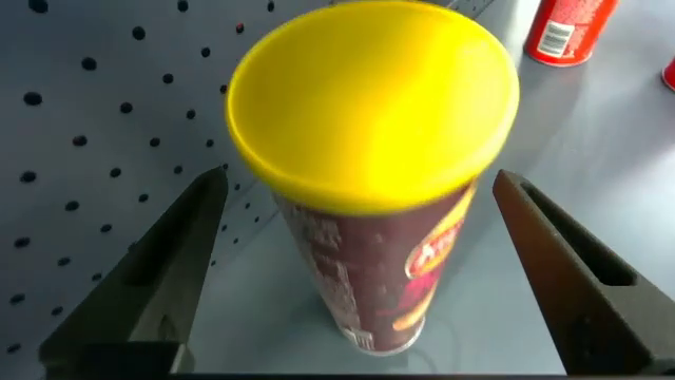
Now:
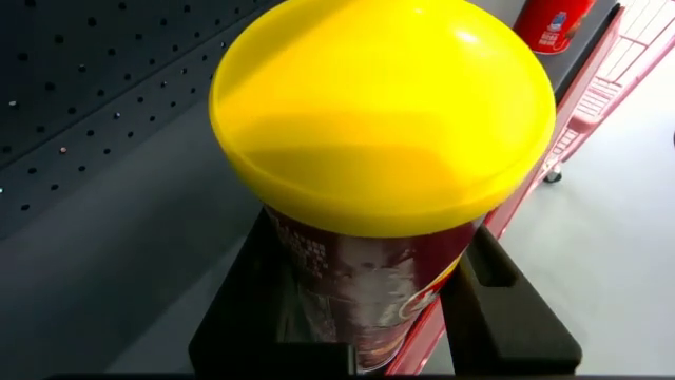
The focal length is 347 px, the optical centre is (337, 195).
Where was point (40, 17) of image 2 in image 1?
[154, 151]
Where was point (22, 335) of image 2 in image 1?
out of view
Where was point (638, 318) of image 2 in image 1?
out of view
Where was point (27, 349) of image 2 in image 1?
out of view
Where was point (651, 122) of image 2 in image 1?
out of view
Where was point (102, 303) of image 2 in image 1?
out of view
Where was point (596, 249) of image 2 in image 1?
out of view
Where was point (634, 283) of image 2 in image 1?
out of view
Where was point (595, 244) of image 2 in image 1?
out of view
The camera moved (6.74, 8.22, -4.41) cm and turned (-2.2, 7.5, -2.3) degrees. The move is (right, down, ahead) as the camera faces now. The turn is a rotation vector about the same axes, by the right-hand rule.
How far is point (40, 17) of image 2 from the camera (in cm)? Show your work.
Same point in image 1: (154, 151)
Lens distortion: small
Without the rotation = (154, 151) rotated by (2.2, -7.5, 2.3) degrees = (92, 124)
Disparity in y = 124 - 17 = 107 px
Pixels from centre = 124 - 195 = -71 px
Depth = (focal length * move down - pixels from centre * move ahead) / disparity = (347 * 8.22 - (-71) * (-4.41)) / 107 = (2852.34 - 313.11) / 107 = 2539.23 / 107 = 23.7 cm
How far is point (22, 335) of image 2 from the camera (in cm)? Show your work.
Same point in image 1: out of view, so can't triangulate
Estimated depth ≈ 24.8 cm
